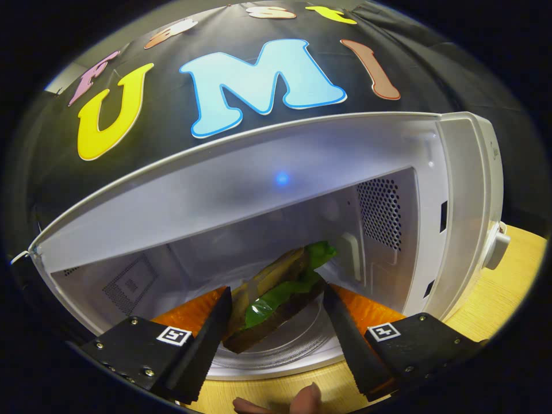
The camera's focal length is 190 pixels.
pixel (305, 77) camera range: 0.339 m
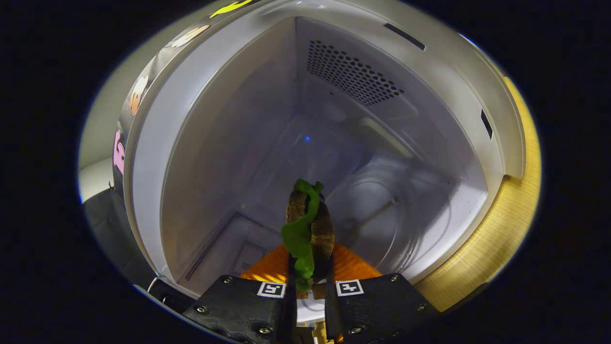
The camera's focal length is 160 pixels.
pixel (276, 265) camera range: 0.089 m
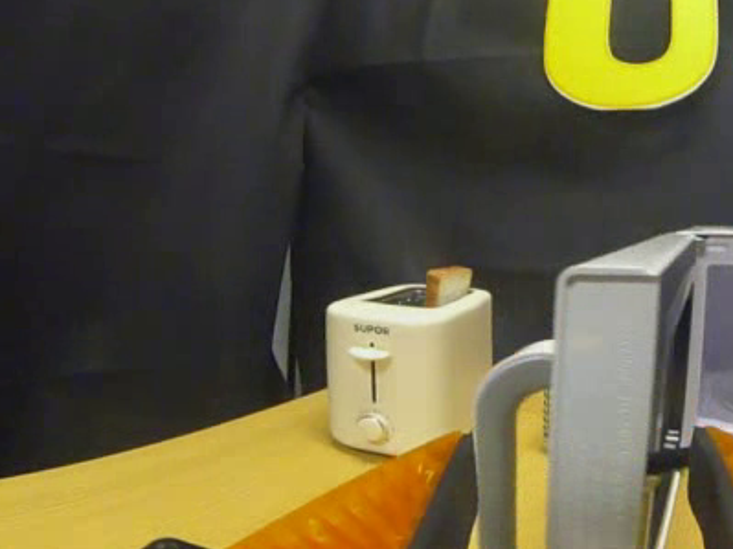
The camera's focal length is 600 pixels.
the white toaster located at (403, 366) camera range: 0.522 m
